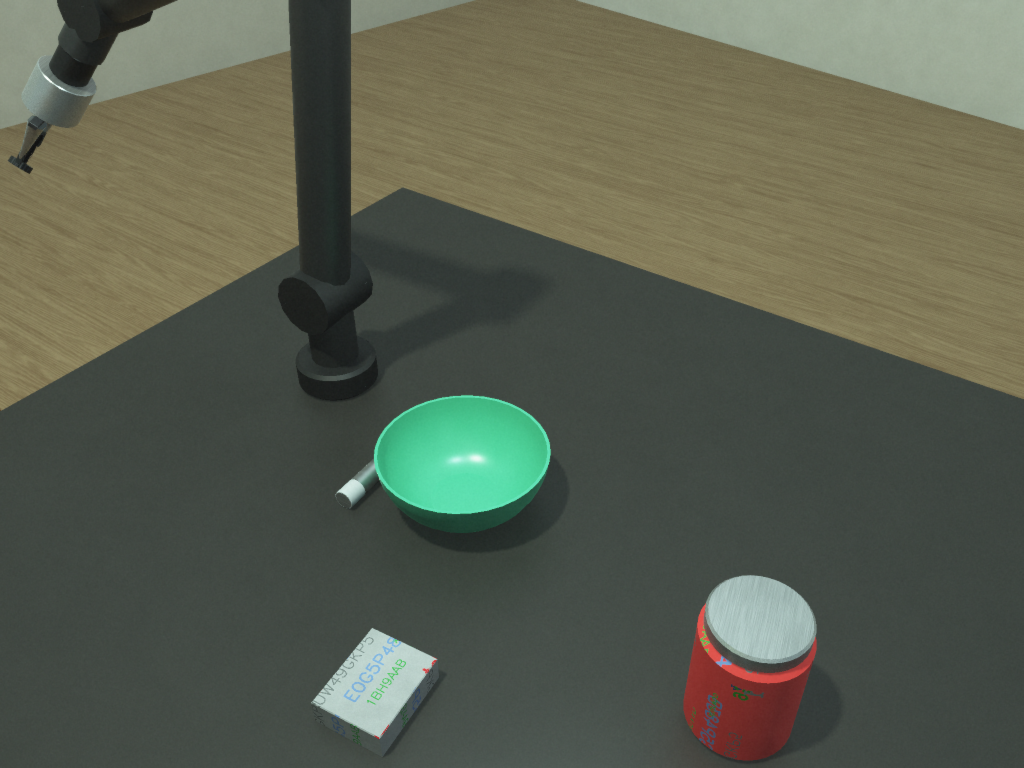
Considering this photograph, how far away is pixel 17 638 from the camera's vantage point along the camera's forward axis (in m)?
0.822

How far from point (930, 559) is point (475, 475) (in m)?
0.446

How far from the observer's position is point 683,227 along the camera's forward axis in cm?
292.8

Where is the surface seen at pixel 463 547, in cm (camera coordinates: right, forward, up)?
(-4.6, 90.3, -15.7)

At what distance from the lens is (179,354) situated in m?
1.154

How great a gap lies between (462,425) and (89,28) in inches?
24.72

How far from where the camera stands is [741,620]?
67.9cm

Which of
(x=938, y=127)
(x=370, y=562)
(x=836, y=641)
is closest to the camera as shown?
(x=836, y=641)

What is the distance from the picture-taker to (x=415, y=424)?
97.1 centimetres

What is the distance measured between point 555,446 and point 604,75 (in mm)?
3282

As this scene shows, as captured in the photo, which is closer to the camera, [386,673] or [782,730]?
[782,730]

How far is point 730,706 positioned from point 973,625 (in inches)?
11.19

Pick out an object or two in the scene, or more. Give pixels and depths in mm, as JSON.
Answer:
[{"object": "battery", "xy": [358, 486], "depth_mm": 943}, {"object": "jar", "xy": [749, 666], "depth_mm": 659}]

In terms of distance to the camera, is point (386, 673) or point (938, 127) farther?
point (938, 127)

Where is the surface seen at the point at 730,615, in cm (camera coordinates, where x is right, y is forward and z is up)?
(15.8, 68.3, -16.8)

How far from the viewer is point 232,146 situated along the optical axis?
3425mm

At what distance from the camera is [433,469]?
3.206ft

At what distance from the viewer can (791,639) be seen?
26.22 inches
